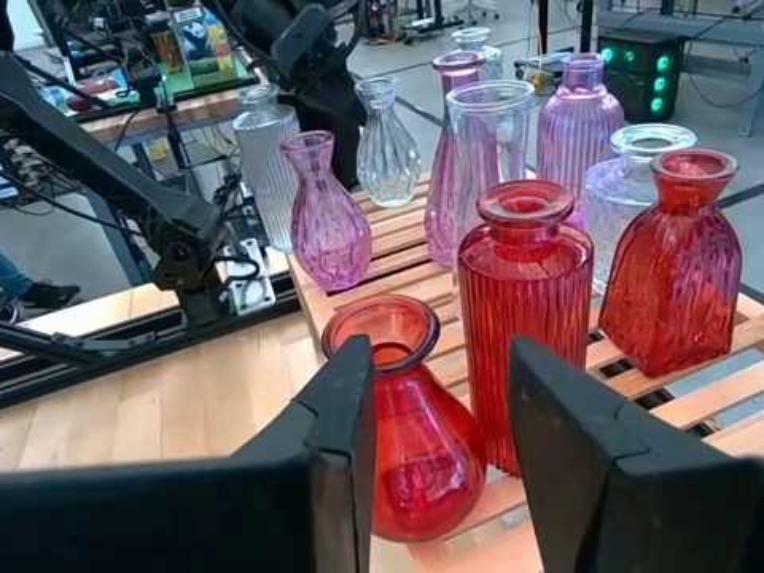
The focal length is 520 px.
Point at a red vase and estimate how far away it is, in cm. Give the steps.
Position in the image: (675, 272)
Edge pixels: (659, 374), (690, 150)
Span in the image = √((690 - 659)² + (374 - 150)²) = 226 px
True span ≈ 11.7 cm
Depth = focal length · true span / span in the image = 520 · 11.7 / 226 = 26.9 cm
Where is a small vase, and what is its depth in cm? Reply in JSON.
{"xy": [432, 462], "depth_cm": 20.0}
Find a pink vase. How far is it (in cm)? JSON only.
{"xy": [460, 64], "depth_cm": 36.1}
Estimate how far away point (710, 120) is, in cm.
314.4
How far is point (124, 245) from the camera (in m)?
1.862
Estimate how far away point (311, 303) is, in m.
0.391
